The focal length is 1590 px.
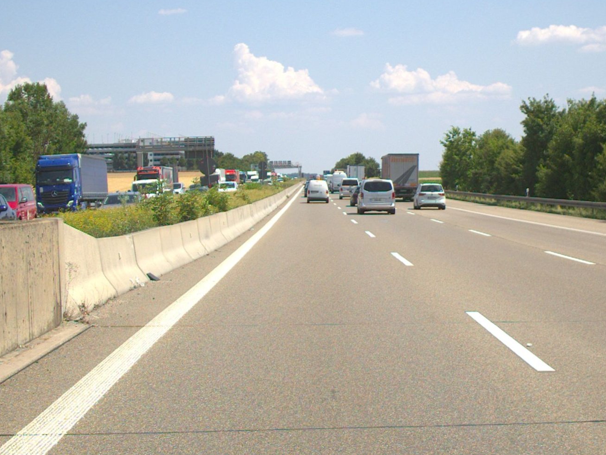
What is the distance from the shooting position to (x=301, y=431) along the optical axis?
33.0 feet

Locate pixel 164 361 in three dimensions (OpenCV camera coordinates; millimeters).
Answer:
(-1214, 1164, 13931)

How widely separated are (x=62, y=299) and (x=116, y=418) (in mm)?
5861

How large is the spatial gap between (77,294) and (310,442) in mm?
7934

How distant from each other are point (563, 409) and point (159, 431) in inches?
113

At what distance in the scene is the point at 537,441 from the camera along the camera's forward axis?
9752 mm

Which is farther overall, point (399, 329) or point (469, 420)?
point (399, 329)

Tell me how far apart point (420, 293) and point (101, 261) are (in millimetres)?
4961

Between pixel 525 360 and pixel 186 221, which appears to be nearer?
pixel 525 360

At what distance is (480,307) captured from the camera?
20.1 meters

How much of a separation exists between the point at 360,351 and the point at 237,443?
18.0ft

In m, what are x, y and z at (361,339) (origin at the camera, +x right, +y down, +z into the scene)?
(0.59, 1.12, 15.98)

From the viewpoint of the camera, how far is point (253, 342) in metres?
15.7

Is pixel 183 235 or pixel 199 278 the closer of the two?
pixel 199 278

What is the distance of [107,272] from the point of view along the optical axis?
20.8 meters

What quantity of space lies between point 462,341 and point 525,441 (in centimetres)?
628

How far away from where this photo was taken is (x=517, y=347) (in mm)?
15249

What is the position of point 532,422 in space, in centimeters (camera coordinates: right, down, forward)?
(151, 127, 1050)

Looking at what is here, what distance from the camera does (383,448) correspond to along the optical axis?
9405 millimetres

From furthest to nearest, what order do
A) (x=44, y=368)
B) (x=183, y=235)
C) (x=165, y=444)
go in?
(x=183, y=235) > (x=44, y=368) > (x=165, y=444)

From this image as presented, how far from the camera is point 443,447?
31.0ft

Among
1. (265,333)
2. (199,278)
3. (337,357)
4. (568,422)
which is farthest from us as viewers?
(199,278)

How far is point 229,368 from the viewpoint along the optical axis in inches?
534
